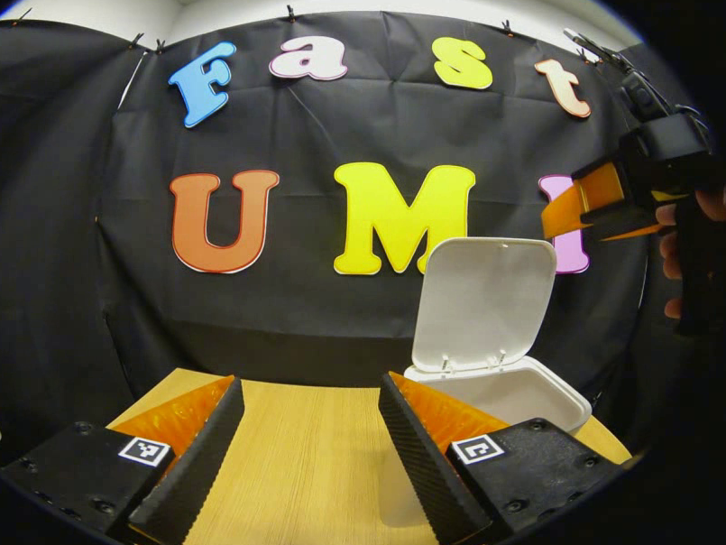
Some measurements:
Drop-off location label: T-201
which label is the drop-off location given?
The drop-off location is labeled T-201.

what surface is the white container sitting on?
a light wood table

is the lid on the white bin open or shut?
open

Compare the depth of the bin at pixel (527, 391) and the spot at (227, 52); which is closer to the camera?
The bin at pixel (527, 391)

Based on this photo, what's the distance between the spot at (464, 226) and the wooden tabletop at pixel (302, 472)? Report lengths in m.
0.669 m

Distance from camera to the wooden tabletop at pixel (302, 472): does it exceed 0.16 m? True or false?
True

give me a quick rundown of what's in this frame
A two-jaw gripper with orange inner parts reaches over a light wood table toward a white bin with its lid raised. Behind it, a black cloth backdrop carries colorful letters spelling "Fast UMI". A hand on the right holds another black and orange device.

